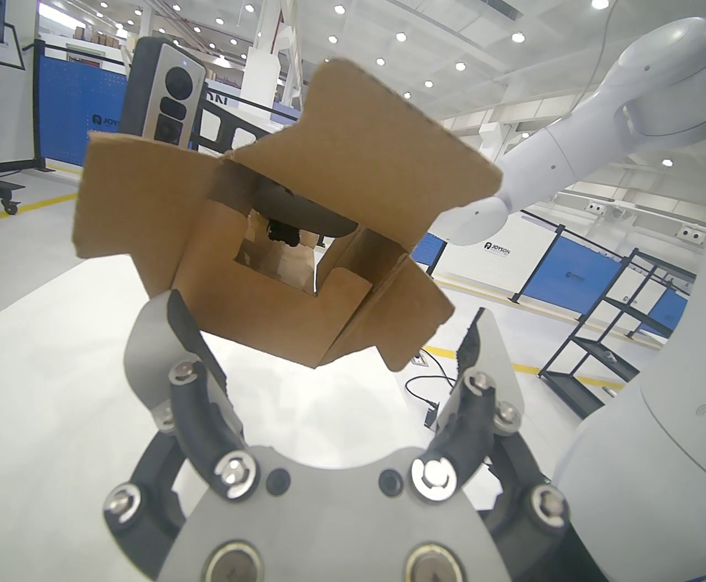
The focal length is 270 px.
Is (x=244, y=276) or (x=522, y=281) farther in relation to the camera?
(x=522, y=281)

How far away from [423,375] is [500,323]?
5.703 feet

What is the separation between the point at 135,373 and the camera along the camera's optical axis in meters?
0.070

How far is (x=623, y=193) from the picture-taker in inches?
162.05

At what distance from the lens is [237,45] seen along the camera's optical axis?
4.558 m

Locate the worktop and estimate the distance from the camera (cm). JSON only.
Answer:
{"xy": [61, 352], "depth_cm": 27.6}

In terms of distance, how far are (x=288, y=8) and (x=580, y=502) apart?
5734 mm

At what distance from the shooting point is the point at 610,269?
367.9 cm

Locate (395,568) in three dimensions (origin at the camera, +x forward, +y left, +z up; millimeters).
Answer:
(43, -8, -49)

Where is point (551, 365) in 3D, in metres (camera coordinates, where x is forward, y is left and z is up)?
(2.294, -1.718, -0.641)

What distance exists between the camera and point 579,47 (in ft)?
10.952

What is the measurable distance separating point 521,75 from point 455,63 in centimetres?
113.8

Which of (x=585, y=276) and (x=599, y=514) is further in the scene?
(x=585, y=276)

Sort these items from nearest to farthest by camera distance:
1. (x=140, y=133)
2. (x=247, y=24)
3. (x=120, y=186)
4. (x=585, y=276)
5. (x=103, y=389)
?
1. (x=120, y=186)
2. (x=140, y=133)
3. (x=103, y=389)
4. (x=585, y=276)
5. (x=247, y=24)

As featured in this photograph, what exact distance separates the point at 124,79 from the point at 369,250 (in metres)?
3.441

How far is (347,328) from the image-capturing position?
0.122 meters

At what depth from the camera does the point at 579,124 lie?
0.323 m

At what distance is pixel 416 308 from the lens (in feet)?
0.392
